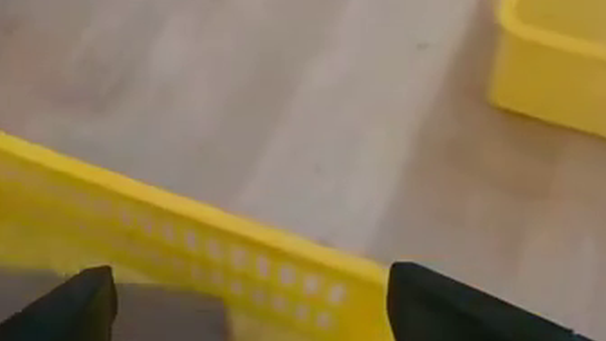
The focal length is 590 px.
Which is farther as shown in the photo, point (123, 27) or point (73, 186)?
point (123, 27)

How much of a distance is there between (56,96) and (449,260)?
158mm

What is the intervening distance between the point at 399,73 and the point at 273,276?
0.347ft

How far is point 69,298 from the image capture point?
0.083m

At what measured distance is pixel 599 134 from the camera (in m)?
0.224

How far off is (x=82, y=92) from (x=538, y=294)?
178 mm

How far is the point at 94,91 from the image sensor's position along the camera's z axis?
0.729ft

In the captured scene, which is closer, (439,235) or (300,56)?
(439,235)

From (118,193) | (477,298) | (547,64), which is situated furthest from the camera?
(547,64)

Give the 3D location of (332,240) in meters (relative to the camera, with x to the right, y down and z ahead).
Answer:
(0.009, 0.024, 0.205)

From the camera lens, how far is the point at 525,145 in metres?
0.227

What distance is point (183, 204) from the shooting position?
161mm

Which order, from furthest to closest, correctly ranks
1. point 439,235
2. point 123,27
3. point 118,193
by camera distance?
point 123,27 > point 439,235 > point 118,193

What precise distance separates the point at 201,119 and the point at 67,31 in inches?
2.85

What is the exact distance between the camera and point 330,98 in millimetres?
230

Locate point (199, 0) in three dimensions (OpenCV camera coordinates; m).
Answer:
(-0.044, -0.072, 0.245)

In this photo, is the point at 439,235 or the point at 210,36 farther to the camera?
the point at 210,36

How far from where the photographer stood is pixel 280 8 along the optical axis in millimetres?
246

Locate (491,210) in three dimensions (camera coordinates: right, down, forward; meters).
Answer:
(0.064, 0.014, 0.216)

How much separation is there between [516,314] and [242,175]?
137 millimetres

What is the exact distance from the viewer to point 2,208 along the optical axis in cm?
19.1

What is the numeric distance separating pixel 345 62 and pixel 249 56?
0.124 ft

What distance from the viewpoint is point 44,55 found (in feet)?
0.746
